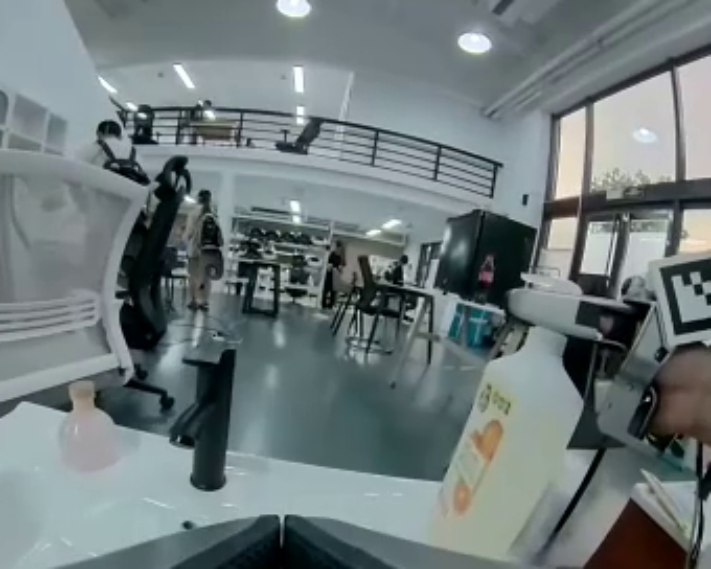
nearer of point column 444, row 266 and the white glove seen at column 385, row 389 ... not in the image
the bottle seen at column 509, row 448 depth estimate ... 0.24 metres
